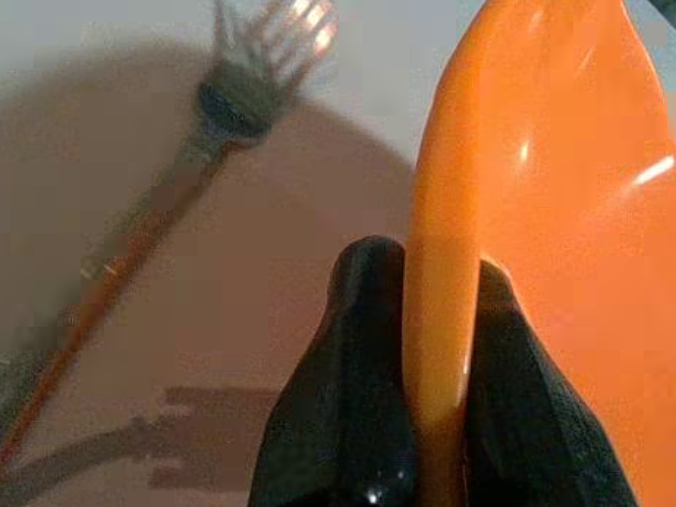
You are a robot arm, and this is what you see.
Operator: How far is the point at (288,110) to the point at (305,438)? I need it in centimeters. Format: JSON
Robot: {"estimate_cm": 12.9}
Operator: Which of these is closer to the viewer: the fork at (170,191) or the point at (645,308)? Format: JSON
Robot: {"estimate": "fork at (170,191)"}
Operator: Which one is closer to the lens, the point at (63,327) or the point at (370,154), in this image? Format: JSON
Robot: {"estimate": "point at (63,327)"}
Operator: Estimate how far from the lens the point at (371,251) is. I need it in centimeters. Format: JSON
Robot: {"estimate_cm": 8.1}
